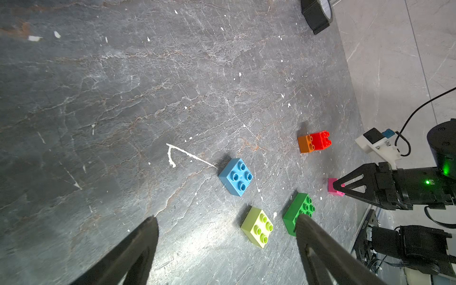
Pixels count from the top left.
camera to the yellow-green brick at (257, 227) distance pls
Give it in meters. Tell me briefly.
Roughly 0.200m from the viewpoint.
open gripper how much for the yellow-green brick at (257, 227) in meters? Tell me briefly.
Around 0.037m across.
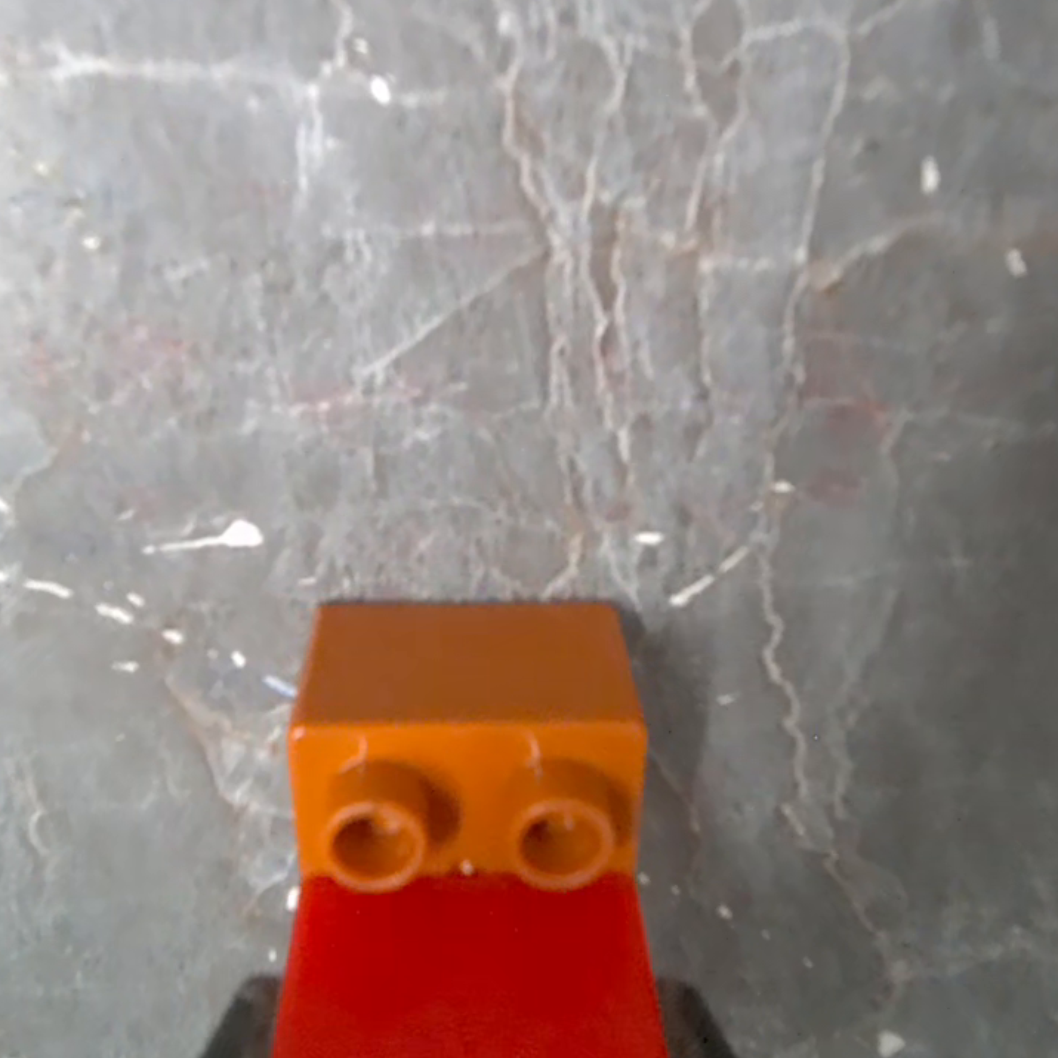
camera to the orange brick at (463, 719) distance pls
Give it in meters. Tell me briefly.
Roughly 0.089m from the viewpoint.
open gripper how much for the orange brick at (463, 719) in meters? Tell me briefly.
Around 0.032m across.
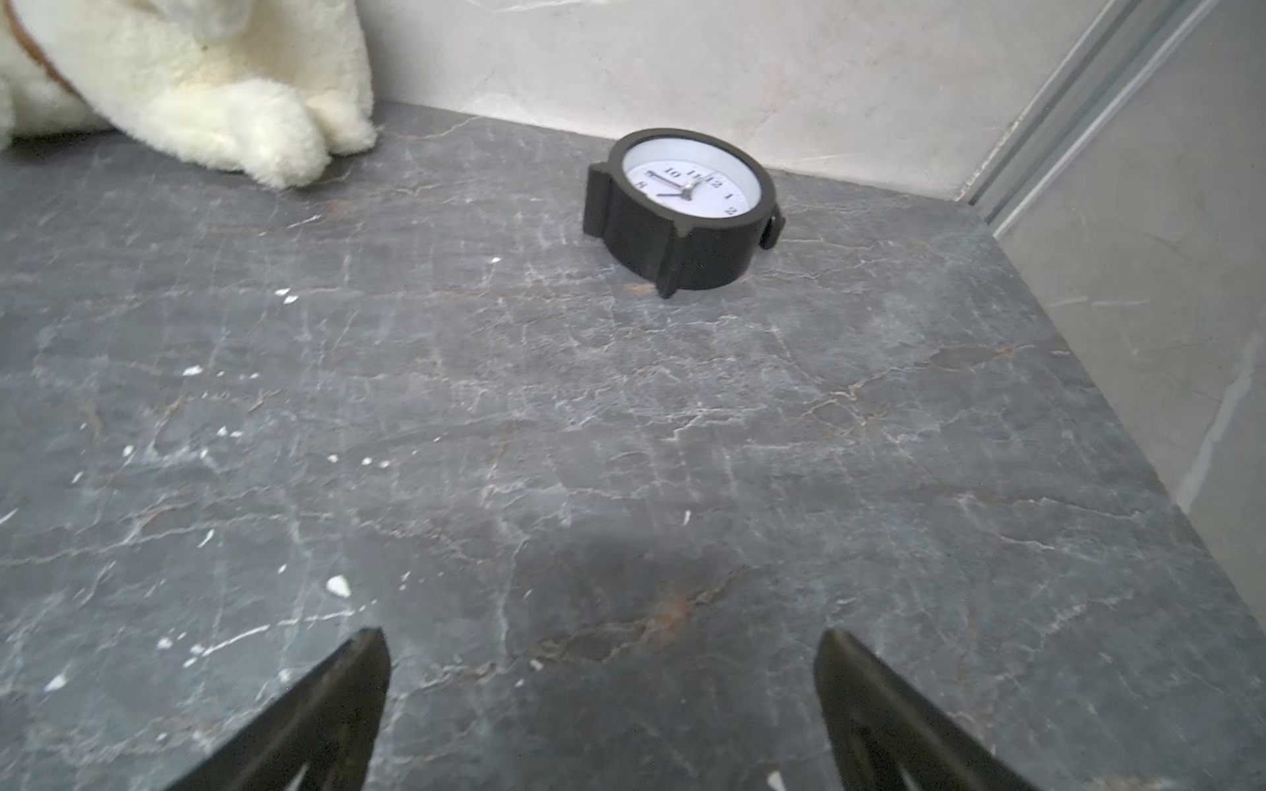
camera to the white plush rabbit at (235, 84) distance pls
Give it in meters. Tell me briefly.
Roughly 0.245m from the viewpoint.
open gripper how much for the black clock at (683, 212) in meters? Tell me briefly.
Around 0.104m across.
